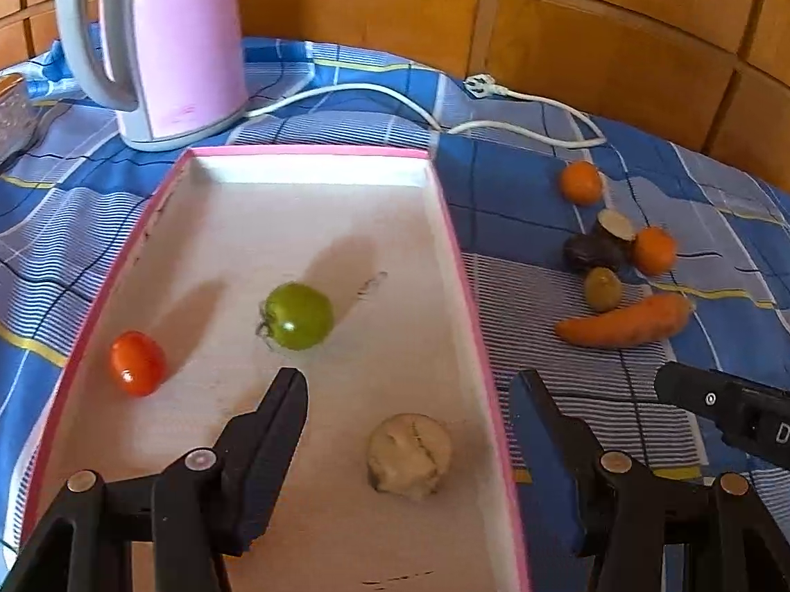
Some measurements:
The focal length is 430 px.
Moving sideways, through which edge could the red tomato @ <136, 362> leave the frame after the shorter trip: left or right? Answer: Left.
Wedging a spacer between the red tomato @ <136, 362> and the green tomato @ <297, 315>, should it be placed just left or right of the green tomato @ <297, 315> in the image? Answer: Left.
